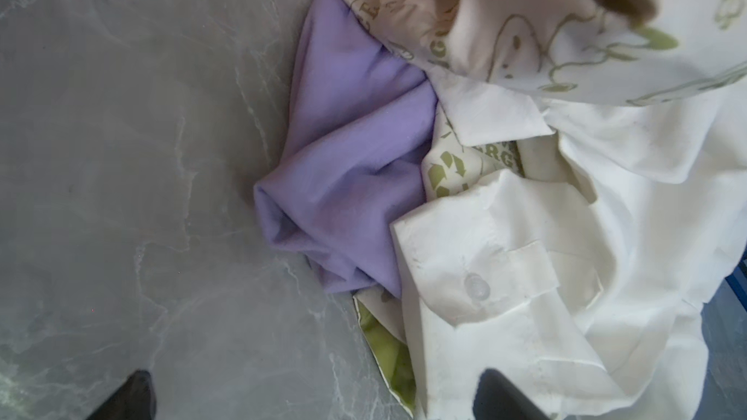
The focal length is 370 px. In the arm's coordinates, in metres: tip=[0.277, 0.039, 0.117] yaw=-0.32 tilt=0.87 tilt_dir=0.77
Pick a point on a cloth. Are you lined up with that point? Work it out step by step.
Cloth: at (344, 184)
Going straight down, the gripper lands at: (214, 348)
Error right in the image: about 0.049 m
Error up in the image: about 0.073 m
Image right, in the arm's axes = (cos(yaw), sin(yaw)) = (cos(-0.32), sin(-0.32)) = (0.949, -0.315)
Image up, in the arm's axes = (-sin(yaw), cos(yaw)) = (0.315, 0.949)
Move = error right * image right + error up * image up = 0.049 * (0.949, -0.315) + 0.073 * (0.315, 0.949) = (0.069, 0.054) m
Target = tip + move = (0.277, 0.039) + (0.069, 0.054) = (0.346, 0.093) m
Length of the move = sqrt(0.069^2 + 0.054^2) = 0.088 m
Lined up (within 0.02 m)? 0.088 >= 0.02, so no
